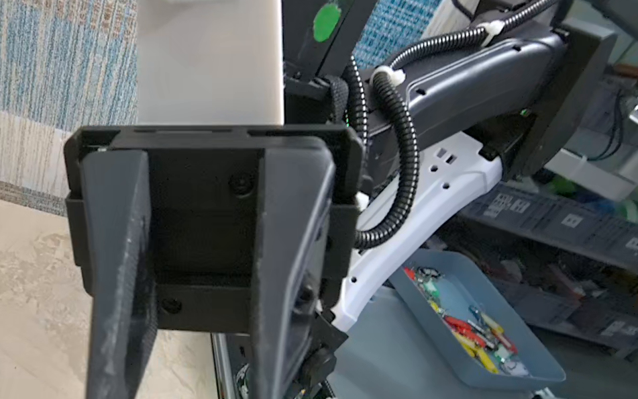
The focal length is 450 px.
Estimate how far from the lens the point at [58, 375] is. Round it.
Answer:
39 cm
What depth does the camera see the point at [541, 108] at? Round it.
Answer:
46 cm
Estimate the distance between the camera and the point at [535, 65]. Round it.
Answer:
43 cm
